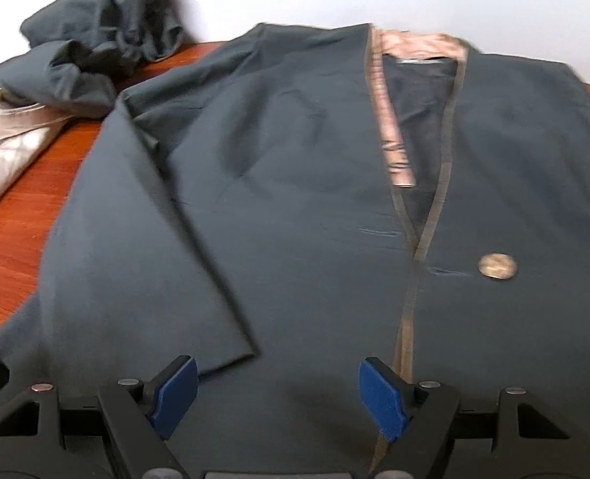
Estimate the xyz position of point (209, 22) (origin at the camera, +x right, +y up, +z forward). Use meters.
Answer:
(-0.141, 0.377, 0.599)

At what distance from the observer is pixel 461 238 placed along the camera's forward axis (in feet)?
0.886

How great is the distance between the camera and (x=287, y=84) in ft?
1.432

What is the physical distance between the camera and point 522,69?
15.85 inches

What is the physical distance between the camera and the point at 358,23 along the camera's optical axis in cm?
54.2

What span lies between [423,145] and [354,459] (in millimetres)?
279

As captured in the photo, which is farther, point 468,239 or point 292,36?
point 292,36

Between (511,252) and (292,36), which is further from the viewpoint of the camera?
(292,36)

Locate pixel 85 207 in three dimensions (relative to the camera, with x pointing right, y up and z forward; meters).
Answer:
(-0.185, 0.031, 0.317)

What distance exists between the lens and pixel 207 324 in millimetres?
245

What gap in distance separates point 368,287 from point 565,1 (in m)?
0.531

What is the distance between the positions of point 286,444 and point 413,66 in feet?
1.521

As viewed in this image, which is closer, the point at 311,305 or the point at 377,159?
the point at 311,305

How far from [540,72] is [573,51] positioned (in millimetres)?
162

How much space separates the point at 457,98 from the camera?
0.390m

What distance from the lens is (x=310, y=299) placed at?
252 millimetres

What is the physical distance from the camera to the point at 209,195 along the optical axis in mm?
310
